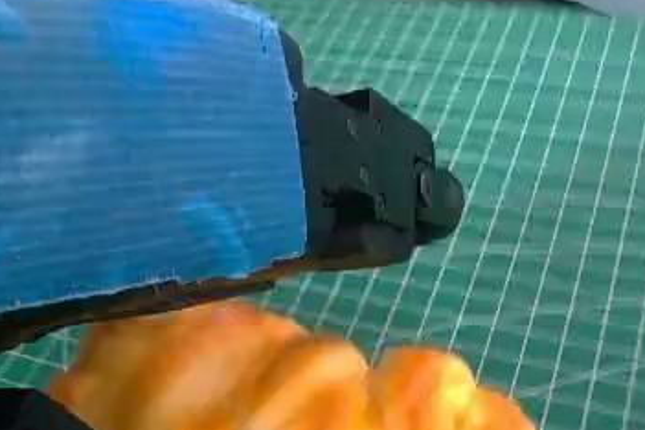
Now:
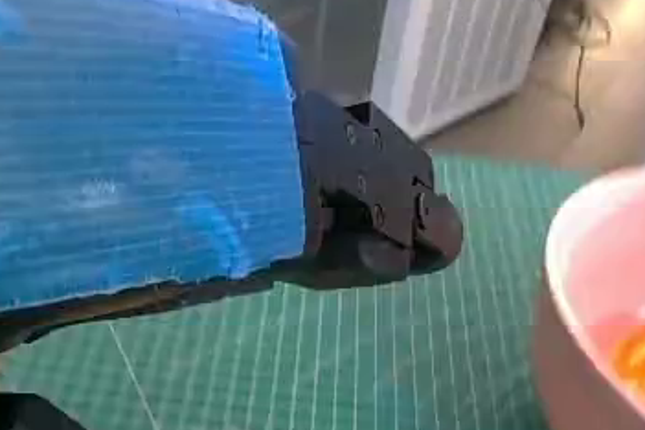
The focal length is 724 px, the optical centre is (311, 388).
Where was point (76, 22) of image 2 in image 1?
on the gripper
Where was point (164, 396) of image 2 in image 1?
out of view
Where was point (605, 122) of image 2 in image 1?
out of view
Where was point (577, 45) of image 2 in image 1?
out of view
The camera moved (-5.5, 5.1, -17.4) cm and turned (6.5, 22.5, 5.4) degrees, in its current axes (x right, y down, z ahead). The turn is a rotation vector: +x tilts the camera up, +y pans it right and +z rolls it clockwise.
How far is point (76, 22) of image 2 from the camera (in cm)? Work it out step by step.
In image 1: it moves with the camera, so can't triangulate
Depth by eye ≈ 6.1 cm
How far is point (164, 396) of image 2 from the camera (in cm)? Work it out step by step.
In image 1: out of view, so can't triangulate
Depth by eye ≈ 32.2 cm
